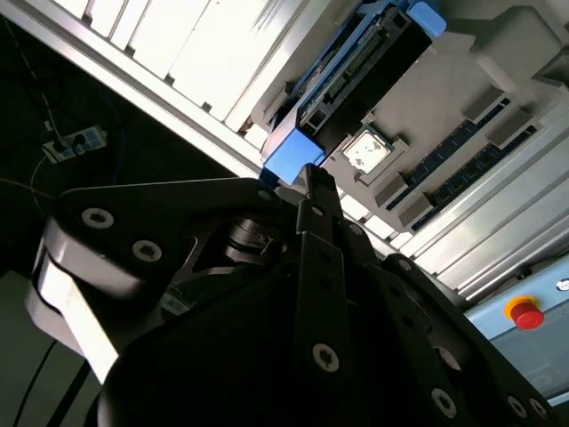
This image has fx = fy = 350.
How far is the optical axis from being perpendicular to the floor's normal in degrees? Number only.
60
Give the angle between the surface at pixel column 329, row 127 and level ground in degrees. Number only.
2
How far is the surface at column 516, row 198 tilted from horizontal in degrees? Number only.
0
